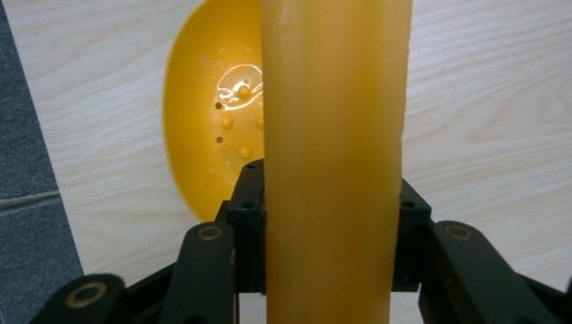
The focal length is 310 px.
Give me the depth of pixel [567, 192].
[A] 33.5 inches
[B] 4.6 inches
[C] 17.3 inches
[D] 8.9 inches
[D]
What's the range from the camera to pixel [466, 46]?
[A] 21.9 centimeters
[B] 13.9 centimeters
[A]
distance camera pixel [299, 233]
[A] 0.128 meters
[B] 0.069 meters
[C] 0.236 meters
[B]
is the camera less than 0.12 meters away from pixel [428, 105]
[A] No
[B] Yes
[A]
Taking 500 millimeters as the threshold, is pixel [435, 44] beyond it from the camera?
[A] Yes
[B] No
[B]
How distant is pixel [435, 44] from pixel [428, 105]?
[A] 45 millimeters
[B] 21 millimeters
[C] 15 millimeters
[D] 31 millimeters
[A]
